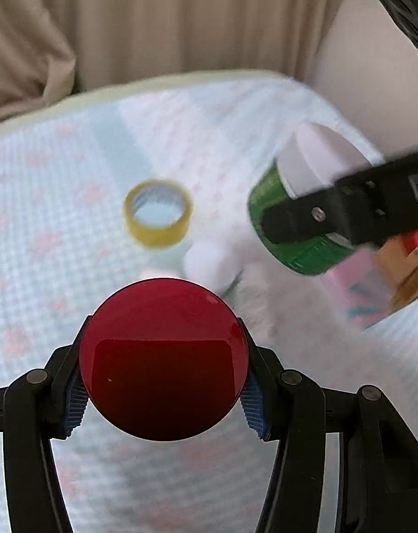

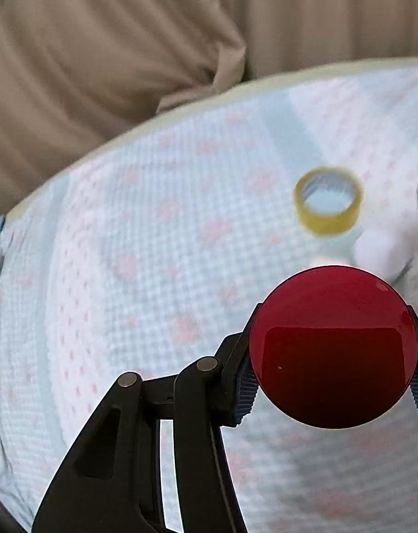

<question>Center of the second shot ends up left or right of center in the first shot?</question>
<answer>Left</answer>
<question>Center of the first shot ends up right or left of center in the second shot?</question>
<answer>Right</answer>
